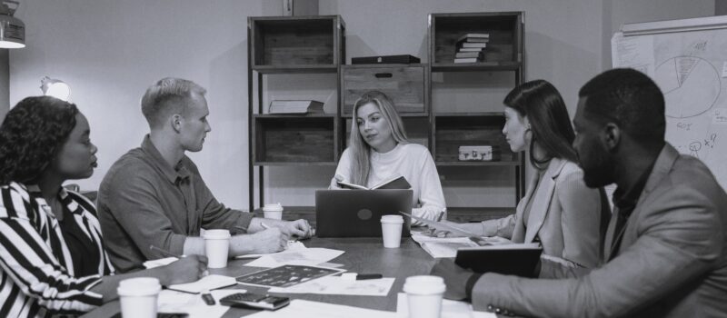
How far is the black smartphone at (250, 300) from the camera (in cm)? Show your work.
Edge pixels: (222, 297), (288, 304)
Actual size across the line of sight: about 13.3 cm
Size in the image = sqrt((288 - 222)^2 + (304 - 297)^2) = 66 px
Focal length: about 610 px
Depth = focal length * actual size / size in the image = 610 * 13.3 / 66 = 122.9 cm
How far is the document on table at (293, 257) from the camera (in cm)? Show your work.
Edge pixels: (255, 259), (341, 255)
Actual size across the line of sight: about 24.6 cm
Size in the image = sqrt((341 - 255)^2 + (259 - 255)^2) = 86 px
Depth = focal length * actual size / size in the image = 610 * 24.6 / 86 = 174.5 cm
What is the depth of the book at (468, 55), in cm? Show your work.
Edge pixels: (455, 54), (480, 54)
Actual size across the line of sight: about 14.7 cm
Size in the image = 480 - 455 = 25 px
Depth = focal length * actual size / size in the image = 610 * 14.7 / 25 = 358.7 cm
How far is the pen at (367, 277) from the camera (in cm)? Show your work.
Edge pixels: (356, 277), (383, 276)
Actual size across the line of sight: about 6.5 cm
Size in the image = sqrt((383 - 356)^2 + (277 - 276)^2) = 27 px
Depth = focal length * actual size / size in the image = 610 * 6.5 / 27 = 146.9 cm
